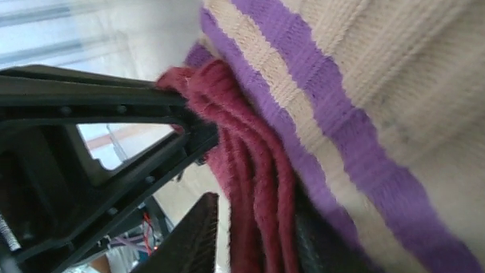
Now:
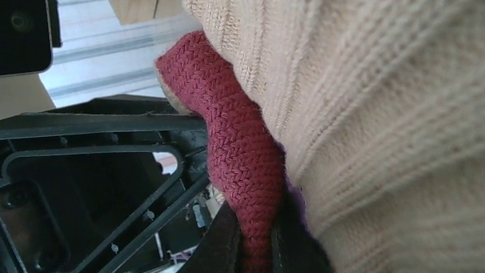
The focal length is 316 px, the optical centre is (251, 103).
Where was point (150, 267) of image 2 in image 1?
[87, 255]
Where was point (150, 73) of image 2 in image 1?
[68, 47]
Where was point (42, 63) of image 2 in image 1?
out of view
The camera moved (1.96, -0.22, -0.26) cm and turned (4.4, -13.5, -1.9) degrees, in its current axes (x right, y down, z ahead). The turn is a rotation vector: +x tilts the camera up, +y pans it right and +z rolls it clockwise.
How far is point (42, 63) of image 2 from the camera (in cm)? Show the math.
Match in image 1: out of view, so can't triangulate
Depth ≈ 13.6 cm
